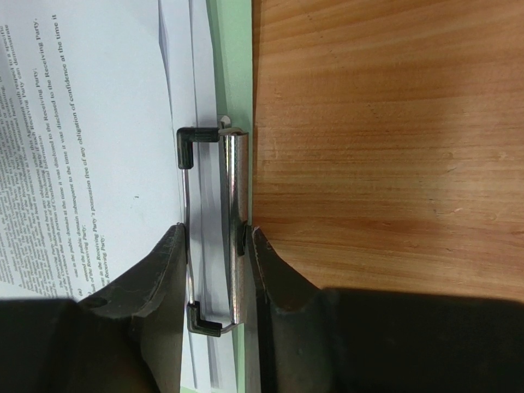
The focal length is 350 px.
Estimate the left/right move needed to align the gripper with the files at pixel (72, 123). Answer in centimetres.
left: 6.7 centimetres
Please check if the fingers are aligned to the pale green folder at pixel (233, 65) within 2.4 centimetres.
no
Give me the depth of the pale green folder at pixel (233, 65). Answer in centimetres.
approximately 12.9 centimetres
